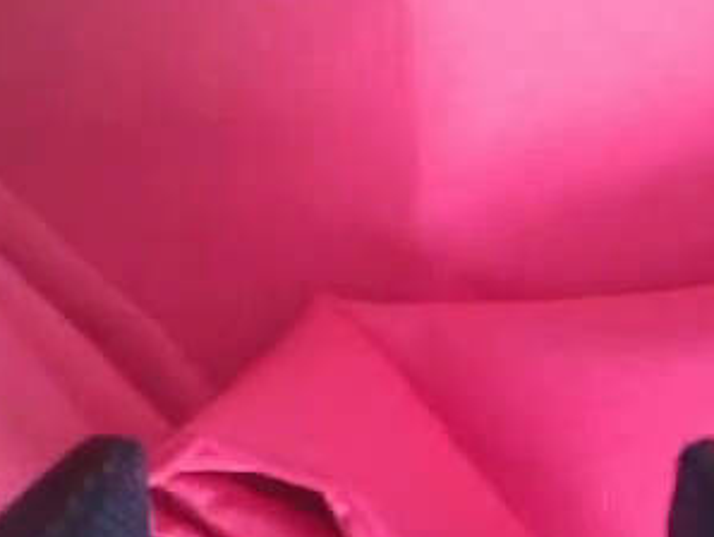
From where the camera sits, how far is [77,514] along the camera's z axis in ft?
0.326

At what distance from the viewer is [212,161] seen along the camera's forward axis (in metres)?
0.186

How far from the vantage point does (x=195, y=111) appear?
18.6cm

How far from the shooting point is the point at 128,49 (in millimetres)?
185

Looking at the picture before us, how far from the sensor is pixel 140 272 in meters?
0.185

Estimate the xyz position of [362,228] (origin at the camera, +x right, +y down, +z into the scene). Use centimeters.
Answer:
(0.1, -0.6, 18.8)

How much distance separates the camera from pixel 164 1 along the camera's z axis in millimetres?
185

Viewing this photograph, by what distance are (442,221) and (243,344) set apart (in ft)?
0.121

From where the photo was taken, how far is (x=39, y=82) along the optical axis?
7.23 inches

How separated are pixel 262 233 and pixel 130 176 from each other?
0.073ft

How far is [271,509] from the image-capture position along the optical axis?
0.154 m

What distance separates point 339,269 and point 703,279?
0.060 meters

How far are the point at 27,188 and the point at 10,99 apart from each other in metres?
0.014

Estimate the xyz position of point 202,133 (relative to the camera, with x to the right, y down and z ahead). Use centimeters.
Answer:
(-2.4, -2.1, 18.6)

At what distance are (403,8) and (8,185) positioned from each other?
0.221ft

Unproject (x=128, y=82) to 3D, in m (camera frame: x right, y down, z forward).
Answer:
(-0.036, -0.029, 0.185)

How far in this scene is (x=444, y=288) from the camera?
0.189 meters

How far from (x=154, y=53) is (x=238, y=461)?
0.230 ft
